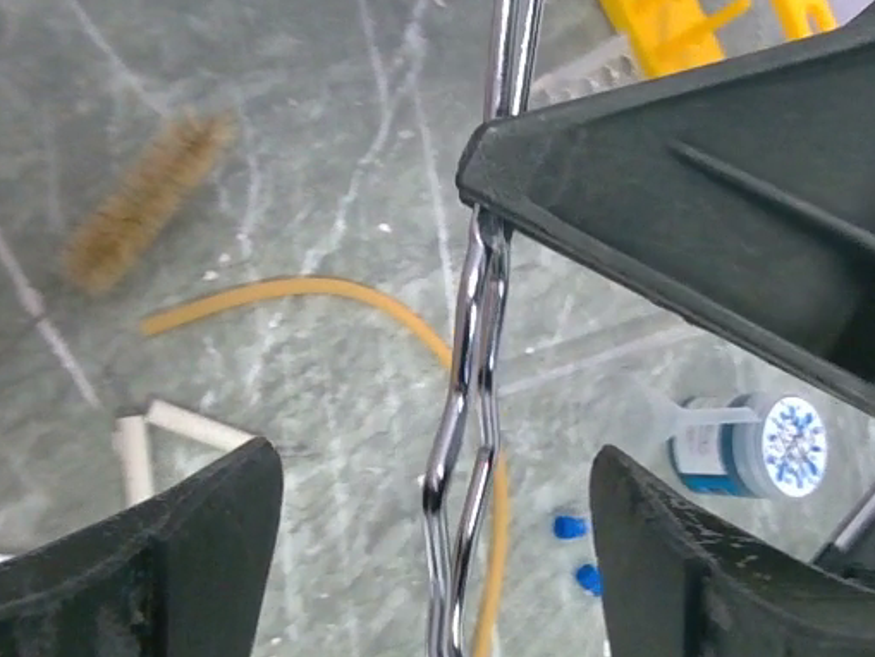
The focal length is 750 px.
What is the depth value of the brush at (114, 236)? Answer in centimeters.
About 31.3 centimeters from the camera.

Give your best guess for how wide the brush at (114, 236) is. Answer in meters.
About 0.026 meters.

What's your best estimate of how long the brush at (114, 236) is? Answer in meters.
around 0.099 meters

